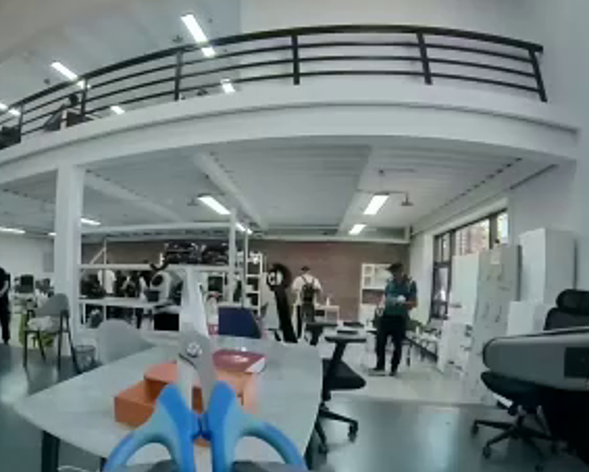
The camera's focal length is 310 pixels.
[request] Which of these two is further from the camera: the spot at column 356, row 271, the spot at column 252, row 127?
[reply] The spot at column 356, row 271
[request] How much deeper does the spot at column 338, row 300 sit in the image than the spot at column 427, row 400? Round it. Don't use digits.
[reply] Nine feet
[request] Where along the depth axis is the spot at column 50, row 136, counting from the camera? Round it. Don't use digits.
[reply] Eleven feet
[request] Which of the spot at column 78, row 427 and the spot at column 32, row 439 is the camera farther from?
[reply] The spot at column 32, row 439
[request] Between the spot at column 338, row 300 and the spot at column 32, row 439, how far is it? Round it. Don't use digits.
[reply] Seventeen feet
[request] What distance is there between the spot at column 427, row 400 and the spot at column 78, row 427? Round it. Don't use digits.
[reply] Twelve feet
